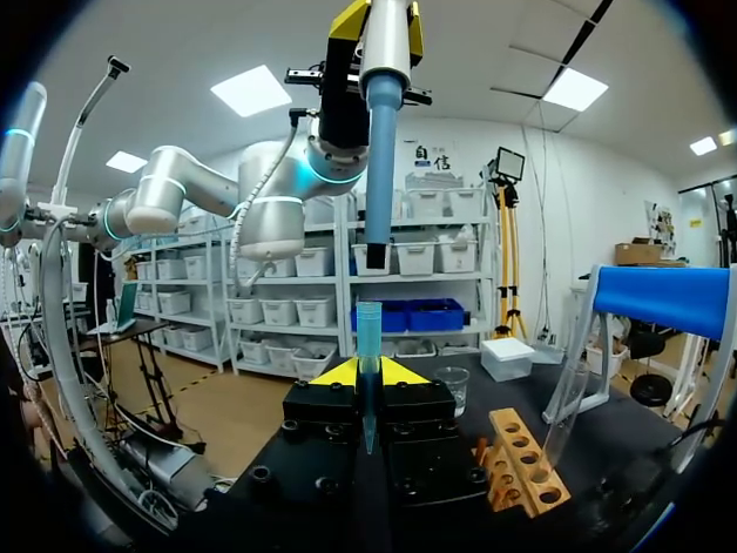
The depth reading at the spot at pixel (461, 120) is 2.20 m.
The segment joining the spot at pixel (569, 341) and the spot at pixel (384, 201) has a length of 2.99 m.
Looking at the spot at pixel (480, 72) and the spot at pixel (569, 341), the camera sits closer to the spot at pixel (480, 72).
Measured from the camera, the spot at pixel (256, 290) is 2.51 m away.
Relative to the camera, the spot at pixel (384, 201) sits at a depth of 0.09 m.
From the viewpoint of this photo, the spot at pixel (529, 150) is 2.10 m away.
